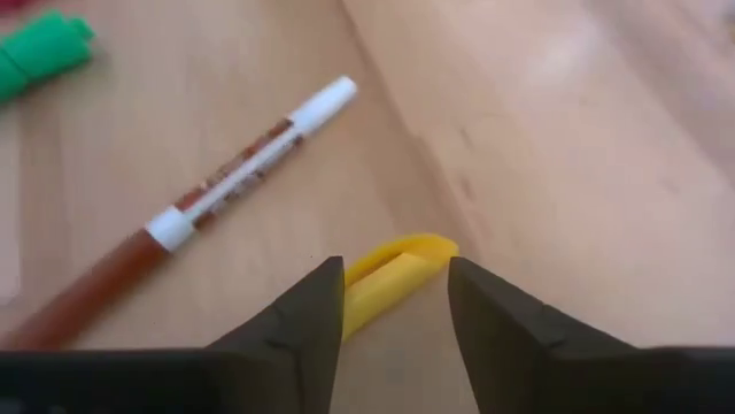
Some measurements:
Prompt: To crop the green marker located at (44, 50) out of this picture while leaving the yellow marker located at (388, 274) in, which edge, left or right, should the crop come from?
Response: Left

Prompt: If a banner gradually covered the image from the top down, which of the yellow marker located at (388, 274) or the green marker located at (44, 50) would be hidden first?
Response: The green marker

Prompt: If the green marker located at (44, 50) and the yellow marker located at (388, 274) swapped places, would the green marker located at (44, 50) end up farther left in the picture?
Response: No

